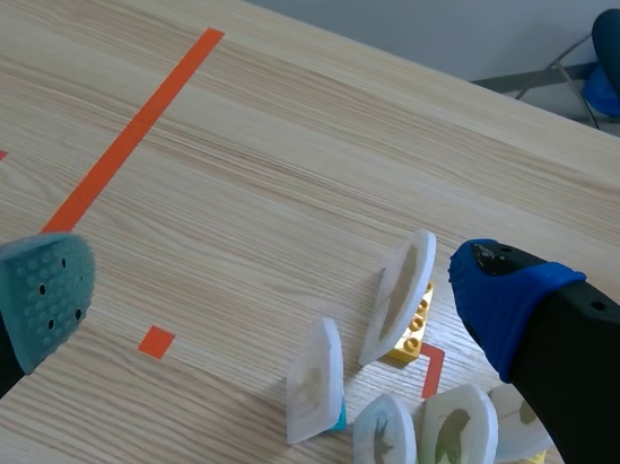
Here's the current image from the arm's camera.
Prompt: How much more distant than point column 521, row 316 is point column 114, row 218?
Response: It's 27.5 cm farther away.

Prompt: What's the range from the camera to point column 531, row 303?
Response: That's 8.7 cm.

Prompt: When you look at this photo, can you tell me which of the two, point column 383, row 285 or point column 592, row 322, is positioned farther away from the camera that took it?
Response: point column 383, row 285

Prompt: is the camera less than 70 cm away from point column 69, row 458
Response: yes

